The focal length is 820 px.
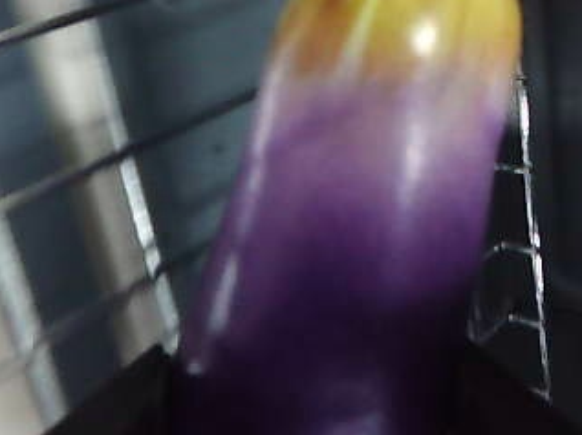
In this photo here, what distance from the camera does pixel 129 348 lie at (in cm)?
22.9

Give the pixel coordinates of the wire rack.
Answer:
(15,231)

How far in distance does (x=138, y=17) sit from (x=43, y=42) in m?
0.025

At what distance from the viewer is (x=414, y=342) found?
4.00 inches

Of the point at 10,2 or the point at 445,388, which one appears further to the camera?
the point at 10,2

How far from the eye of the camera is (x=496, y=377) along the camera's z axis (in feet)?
0.351

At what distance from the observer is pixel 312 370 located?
10.0 cm

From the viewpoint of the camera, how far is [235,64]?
0.736ft

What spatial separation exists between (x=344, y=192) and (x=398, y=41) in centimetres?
2.0

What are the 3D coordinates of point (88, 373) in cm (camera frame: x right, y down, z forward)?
(-5.4, 4.2, 22.5)

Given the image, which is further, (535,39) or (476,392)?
(535,39)

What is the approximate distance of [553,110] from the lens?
0.277 m

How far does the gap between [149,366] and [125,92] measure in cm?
10.7

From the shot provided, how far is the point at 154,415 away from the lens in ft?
0.351

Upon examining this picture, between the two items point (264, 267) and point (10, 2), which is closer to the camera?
point (264, 267)

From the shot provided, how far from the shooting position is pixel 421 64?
0.326 feet

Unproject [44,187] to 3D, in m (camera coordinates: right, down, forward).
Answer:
(-0.060, -0.007, 0.202)

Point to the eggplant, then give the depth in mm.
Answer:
(363, 267), 100 mm

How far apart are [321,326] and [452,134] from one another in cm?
2.9
